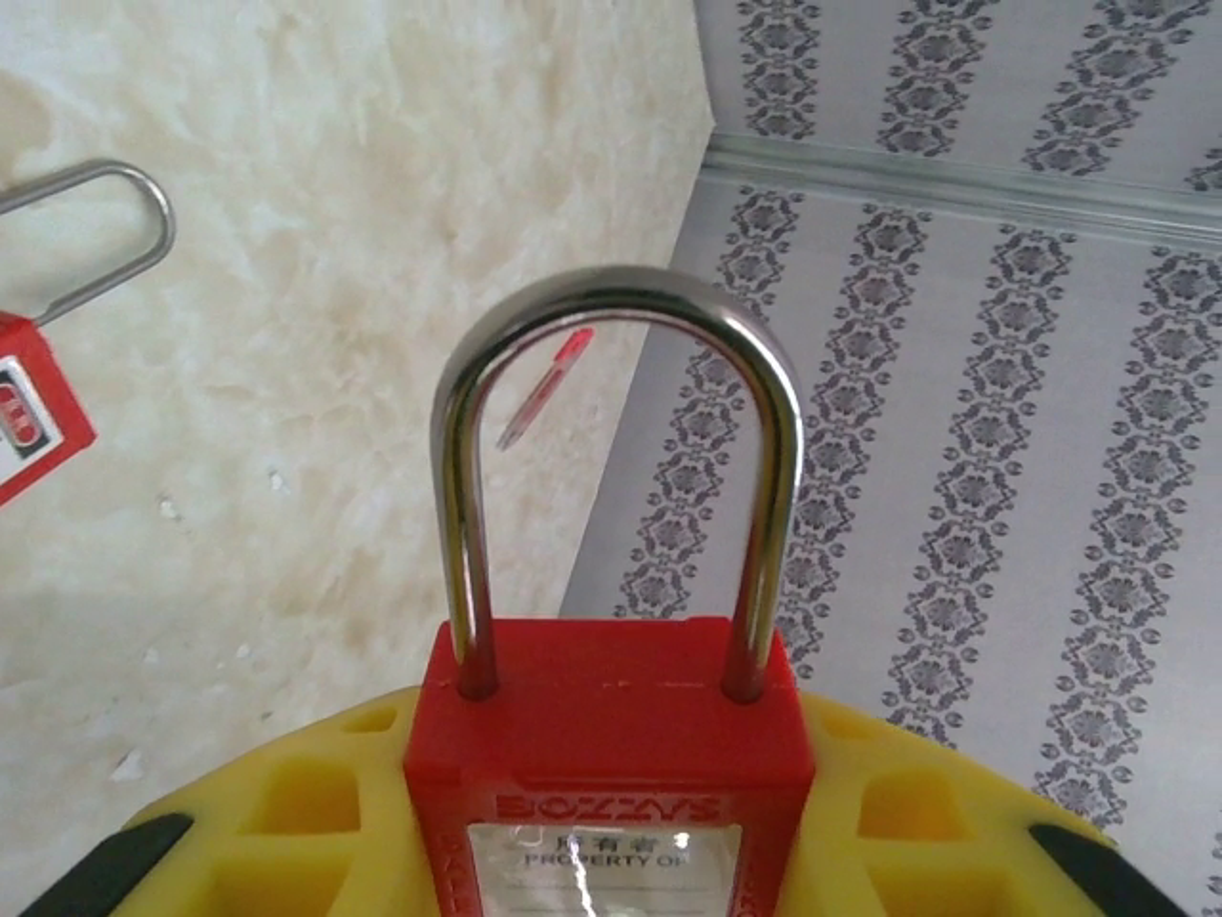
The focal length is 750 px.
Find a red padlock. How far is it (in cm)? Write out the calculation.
Position in the image: (600, 765)
Edges: (449, 592), (776, 592)
Apparent span = 776 − 449 = 327 px
Physical span ≈ 3.2 cm
Distance = focal length × physical span / apparent span = 750 × 3.2 / 327 = 7.3 cm
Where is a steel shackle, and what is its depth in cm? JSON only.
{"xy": [608, 295], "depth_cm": 6.1}
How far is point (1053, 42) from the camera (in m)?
0.58
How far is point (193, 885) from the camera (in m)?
0.06
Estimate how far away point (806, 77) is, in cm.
69.3
